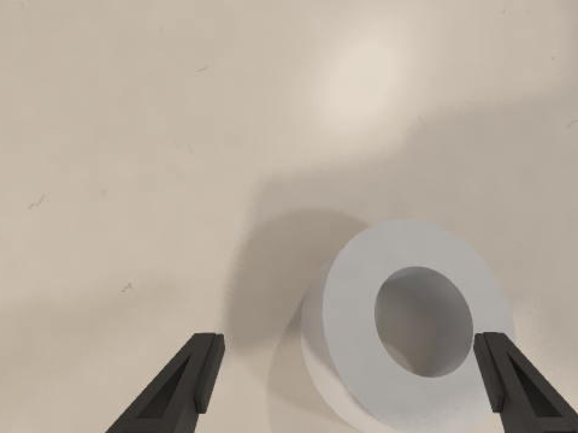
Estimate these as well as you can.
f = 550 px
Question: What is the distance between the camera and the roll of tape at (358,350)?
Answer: 14.4 cm

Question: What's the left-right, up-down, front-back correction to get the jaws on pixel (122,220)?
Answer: 6.3 cm to the left / 0.9 cm up / 4.0 cm forward

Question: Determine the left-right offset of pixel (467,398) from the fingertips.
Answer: 3.3 cm to the right

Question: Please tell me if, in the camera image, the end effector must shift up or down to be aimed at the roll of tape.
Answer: Down

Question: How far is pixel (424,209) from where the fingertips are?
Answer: 8.5 cm

